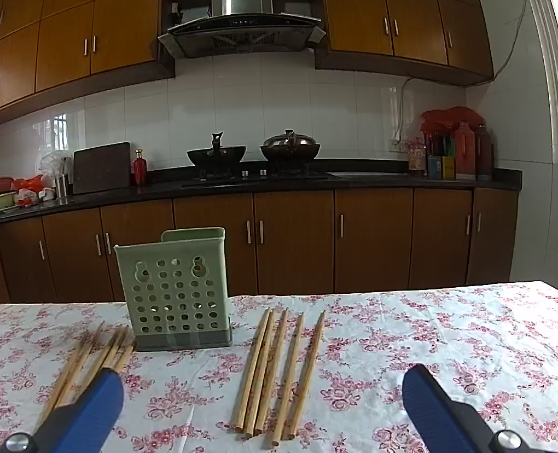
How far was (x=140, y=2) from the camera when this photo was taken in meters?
1.454

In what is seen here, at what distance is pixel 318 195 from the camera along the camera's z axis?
152.6 cm

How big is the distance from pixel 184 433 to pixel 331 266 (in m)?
1.388

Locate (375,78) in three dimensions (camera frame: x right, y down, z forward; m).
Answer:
(0.626, -0.981, 1.989)

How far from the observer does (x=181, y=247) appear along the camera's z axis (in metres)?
0.361

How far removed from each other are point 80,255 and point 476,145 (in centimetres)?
227.1

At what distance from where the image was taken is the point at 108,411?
0.090 m

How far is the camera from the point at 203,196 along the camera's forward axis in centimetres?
148.6

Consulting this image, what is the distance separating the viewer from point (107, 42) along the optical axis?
1482 mm

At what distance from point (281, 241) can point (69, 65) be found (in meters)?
1.554

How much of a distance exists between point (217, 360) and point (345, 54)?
1.746 meters

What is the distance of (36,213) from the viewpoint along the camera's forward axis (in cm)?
142.3

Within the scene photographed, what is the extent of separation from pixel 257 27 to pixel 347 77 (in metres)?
0.711

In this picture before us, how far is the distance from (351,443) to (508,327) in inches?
13.21

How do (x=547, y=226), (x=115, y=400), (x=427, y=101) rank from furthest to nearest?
(x=427, y=101), (x=547, y=226), (x=115, y=400)

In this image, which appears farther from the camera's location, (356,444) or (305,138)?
(305,138)

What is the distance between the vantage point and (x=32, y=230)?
1429 millimetres

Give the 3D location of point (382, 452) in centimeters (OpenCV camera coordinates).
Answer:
(8.6, 17.7, 21.6)

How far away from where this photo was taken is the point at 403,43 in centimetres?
161.1

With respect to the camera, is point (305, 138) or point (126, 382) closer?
point (126, 382)

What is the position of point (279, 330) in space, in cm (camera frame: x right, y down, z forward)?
(0.2, 13.8, 43.6)

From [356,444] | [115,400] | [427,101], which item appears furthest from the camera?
[427,101]

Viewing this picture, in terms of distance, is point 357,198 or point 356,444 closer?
point 356,444
